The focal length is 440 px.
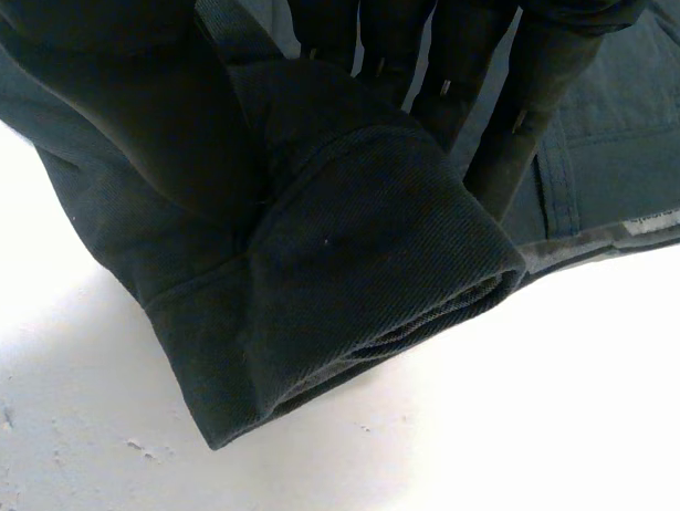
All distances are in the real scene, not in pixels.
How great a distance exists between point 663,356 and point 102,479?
0.769 ft

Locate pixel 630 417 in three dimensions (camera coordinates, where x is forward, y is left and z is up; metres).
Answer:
(0.189, -0.125, -0.070)

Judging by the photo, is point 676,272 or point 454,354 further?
point 676,272

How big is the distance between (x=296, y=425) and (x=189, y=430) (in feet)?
0.11

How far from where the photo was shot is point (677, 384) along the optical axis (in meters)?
0.20

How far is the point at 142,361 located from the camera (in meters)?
0.13

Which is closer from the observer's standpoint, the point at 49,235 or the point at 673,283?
the point at 49,235

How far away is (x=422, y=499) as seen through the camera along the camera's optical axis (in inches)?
5.73

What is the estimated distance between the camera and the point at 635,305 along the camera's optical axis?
0.21 meters

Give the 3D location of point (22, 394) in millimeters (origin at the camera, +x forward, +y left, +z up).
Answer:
(118, 88, -38)

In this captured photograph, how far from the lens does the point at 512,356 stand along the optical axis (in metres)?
0.18

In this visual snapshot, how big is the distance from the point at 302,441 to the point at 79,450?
64mm

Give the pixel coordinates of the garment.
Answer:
(357, 274)

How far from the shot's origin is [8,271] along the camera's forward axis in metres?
0.12

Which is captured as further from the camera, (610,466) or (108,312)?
(610,466)

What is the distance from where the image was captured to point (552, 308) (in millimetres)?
191

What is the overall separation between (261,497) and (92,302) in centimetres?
7.7

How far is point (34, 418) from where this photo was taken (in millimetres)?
118
